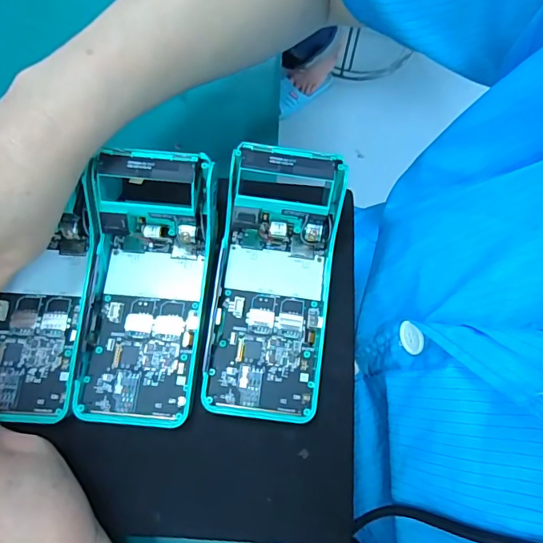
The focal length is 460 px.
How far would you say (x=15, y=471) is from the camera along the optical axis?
23.5 centimetres

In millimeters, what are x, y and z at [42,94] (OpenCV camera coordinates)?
(-124, -96, 250)

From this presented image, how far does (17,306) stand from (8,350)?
30mm

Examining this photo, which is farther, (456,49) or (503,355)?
(456,49)

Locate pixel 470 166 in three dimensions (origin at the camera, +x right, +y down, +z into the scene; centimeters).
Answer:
(11.1, -5.9, 25.6)

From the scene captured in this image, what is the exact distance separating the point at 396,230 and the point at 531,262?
0.329ft

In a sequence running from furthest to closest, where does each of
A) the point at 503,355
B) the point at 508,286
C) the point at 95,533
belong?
the point at 95,533
the point at 508,286
the point at 503,355

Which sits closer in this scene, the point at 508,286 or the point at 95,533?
the point at 508,286

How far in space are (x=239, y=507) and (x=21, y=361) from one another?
0.558 feet

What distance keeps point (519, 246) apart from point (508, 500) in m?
0.113

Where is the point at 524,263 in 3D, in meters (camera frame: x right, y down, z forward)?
(0.119, -0.004, 0.216)

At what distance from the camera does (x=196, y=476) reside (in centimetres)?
29.0

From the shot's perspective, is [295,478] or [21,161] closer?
[21,161]

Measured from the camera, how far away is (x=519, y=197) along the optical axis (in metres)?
0.221

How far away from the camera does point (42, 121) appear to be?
24.6cm

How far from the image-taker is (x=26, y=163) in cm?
24.2

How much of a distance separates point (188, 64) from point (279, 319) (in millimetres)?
171

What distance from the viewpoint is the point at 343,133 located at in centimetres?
121.6

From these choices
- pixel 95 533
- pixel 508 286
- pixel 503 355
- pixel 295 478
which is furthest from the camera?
pixel 295 478

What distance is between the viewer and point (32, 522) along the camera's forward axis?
0.231 metres

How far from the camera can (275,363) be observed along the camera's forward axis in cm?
30.5

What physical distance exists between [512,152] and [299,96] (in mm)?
1033

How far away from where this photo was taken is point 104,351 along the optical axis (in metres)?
0.305
